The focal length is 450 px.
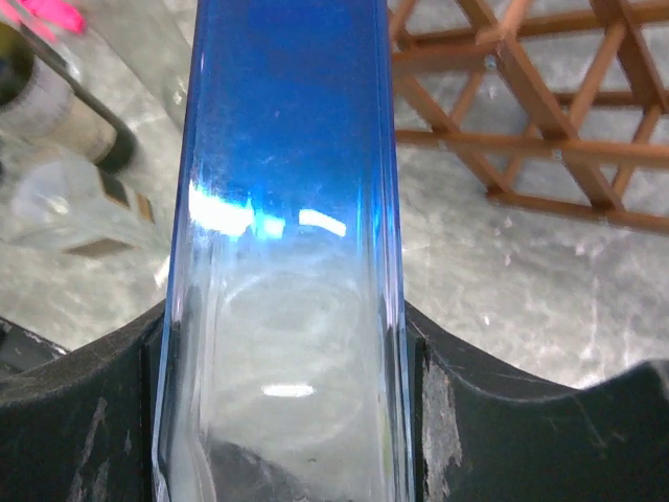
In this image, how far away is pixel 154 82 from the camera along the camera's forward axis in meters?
0.527

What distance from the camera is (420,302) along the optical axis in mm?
485

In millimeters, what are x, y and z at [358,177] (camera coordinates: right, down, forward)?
(6, -20, 123)

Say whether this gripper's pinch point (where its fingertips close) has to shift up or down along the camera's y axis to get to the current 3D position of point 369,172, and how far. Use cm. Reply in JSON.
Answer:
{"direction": "up", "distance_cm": 3.9}

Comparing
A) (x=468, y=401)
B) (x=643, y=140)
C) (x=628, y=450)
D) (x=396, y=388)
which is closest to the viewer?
(x=628, y=450)

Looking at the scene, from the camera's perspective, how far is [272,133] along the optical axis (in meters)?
0.125

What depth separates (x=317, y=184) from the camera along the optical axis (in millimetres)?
122

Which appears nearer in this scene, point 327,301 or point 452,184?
point 327,301

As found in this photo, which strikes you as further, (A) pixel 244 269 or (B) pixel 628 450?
(A) pixel 244 269

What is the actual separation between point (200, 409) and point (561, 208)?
0.415m

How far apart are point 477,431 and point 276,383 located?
0.176ft

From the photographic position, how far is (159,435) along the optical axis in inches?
3.99

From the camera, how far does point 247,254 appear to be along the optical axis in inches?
4.56

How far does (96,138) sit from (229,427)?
422 mm

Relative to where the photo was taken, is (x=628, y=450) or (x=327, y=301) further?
(x=327, y=301)

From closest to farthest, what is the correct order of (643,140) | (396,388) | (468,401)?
(468,401), (396,388), (643,140)

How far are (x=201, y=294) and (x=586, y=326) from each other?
0.473 meters

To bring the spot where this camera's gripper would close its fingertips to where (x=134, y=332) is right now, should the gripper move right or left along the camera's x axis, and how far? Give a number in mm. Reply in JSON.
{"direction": "left", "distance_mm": 34}

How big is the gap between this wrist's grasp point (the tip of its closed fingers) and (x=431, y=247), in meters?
0.364

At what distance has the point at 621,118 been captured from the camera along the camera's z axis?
508 millimetres

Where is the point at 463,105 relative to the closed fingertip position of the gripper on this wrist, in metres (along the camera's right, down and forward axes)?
(0.132, -0.152, 0.274)

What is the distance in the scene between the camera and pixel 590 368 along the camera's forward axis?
0.472 metres

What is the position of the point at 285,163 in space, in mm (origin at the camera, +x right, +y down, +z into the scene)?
(-13, -24, 123)

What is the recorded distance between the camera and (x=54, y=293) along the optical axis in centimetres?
49.4

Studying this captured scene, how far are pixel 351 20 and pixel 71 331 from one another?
487 mm

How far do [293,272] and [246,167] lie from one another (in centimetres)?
3.2

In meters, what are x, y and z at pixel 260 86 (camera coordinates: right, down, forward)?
(-0.021, -0.047, 0.129)
